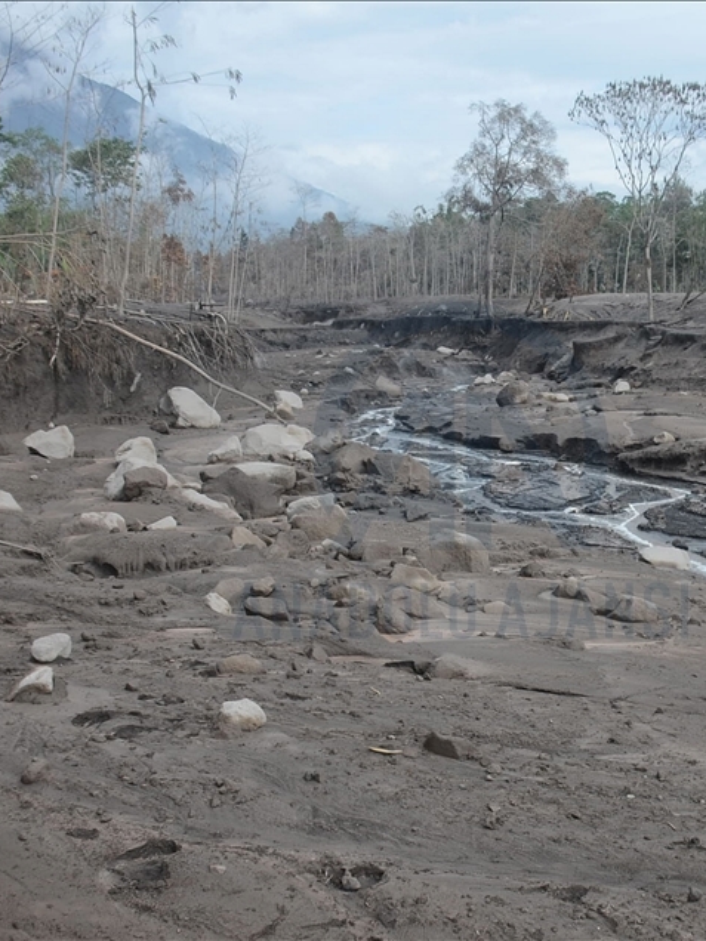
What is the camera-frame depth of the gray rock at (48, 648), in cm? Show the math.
Opposite edges: (29, 653), (72, 642)
True size across the line of sight ≈ 24.4 cm
Apparent size = √((72 - 29)² + (653 - 642)²) = 44 px
Focal length ≈ 930 px
Depth = focal length · true size / apparent size = 930 · 24.4 / 44 = 515.7 cm
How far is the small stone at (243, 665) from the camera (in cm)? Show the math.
Opposite edges: (214, 665), (263, 665)
True size across the line of sight ≈ 27.7 cm
Apparent size = 263 - 214 = 49 px
Depth = focal length · true size / apparent size = 930 · 27.7 / 49 = 525.7 cm
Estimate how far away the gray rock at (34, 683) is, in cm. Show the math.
Opposite edges: (10, 692), (54, 685)
True size across the line of sight ≈ 21.9 cm
Apparent size = √((54 - 10)² + (692 - 685)²) = 45 px
Depth = focal length · true size / apparent size = 930 · 21.9 / 45 = 452.6 cm
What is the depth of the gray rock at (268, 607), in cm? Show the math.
Opposite edges: (243, 603), (289, 614)
True size across the line of sight ≈ 34.8 cm
Apparent size = √((289 - 243)² + (614 - 603)²) = 47 px
Depth = focal length · true size / apparent size = 930 · 34.8 / 47 = 688.6 cm
